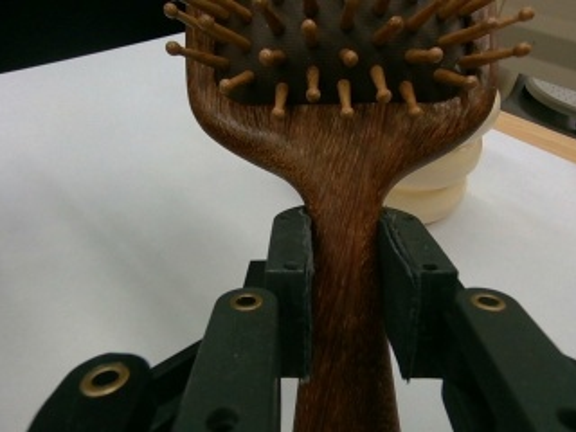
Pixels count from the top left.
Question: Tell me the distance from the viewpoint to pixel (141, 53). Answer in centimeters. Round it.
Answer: 51 centimeters or so.

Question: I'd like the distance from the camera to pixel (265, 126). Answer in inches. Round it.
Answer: It's 3 inches away.

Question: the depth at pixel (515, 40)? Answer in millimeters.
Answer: Estimated at 1239 millimeters.

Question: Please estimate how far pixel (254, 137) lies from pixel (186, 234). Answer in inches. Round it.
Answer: approx 8 inches

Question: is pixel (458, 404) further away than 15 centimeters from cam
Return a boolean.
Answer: false

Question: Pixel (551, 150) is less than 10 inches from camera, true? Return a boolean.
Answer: false

